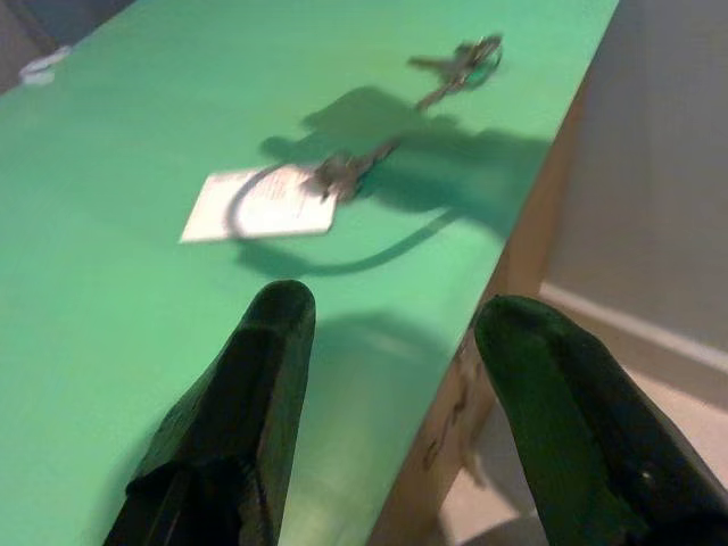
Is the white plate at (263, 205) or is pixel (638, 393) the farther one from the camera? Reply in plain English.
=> The white plate at (263, 205) sits farther back.
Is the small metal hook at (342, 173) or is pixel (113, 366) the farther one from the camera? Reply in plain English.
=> The small metal hook at (342, 173) sits farther back.
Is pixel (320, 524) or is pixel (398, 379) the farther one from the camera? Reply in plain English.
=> Pixel (398, 379) sits farther back.
